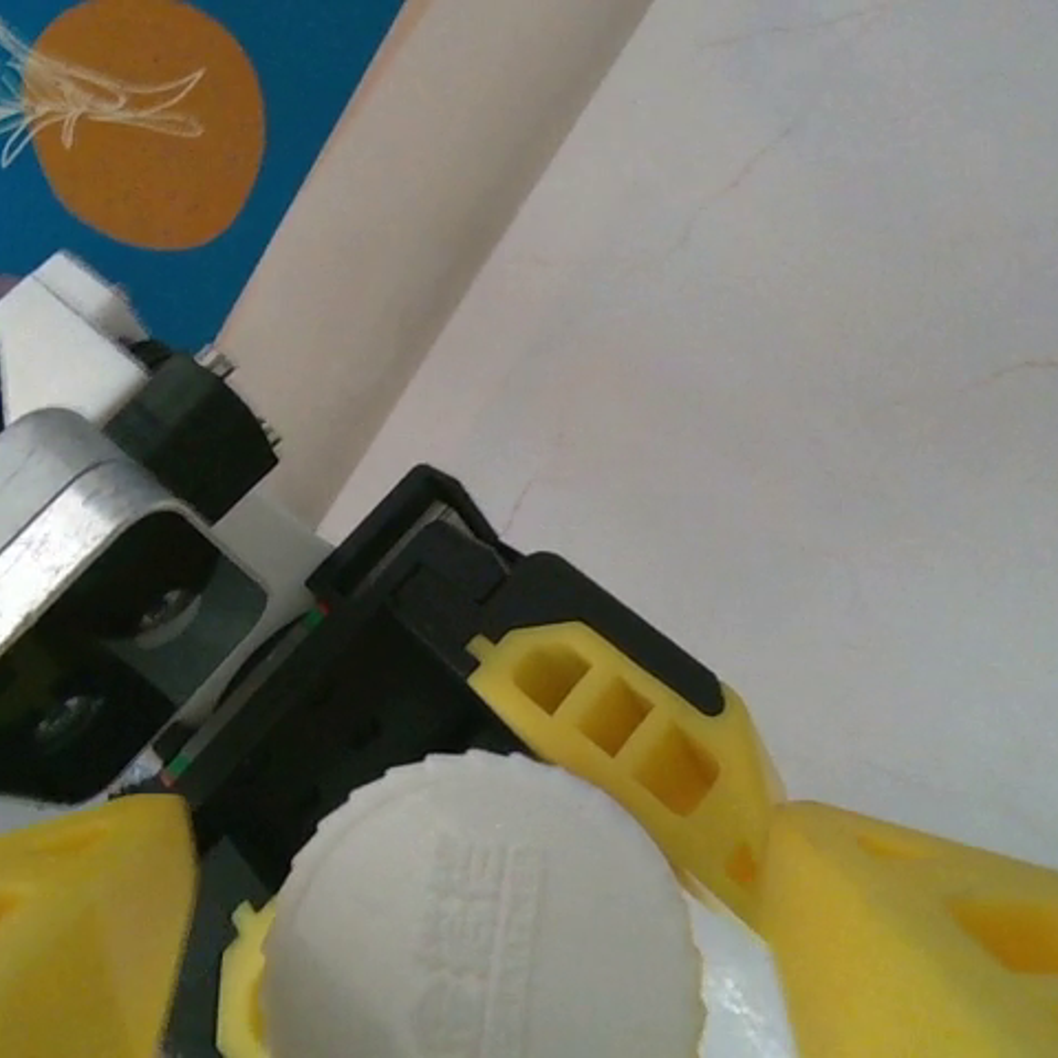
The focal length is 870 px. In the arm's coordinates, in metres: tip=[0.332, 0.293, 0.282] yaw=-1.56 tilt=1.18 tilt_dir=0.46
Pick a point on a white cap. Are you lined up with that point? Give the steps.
White cap: pixel (481, 909)
Going straight down, the gripper lands at: (477, 838)
Offset right in the picture ≈ 0.010 m
Offset up in the picture ≈ -0.009 m
Picture right, in the arm's axes = (cos(yaw), sin(yaw)) = (cos(-1.56), sin(-1.56)) = (0.011, -1.000)
Picture up, in the arm's axes = (-sin(yaw), cos(yaw)) = (1.000, 0.011)
Move = offset right × picture right + offset up × picture up = 0.010 × (0.011, -1.000) + (-0.009) × (1.000, 0.011) = (-0.009, -0.010) m
New position = tip + move = (0.332, 0.293) + (-0.009, -0.010) = (0.323, 0.283) m
Distance to move = √((-0.009)² + (-0.010)²) = 0.013 m
Lined up (within 0.02 m)? 0.013 < 0.02, so yes
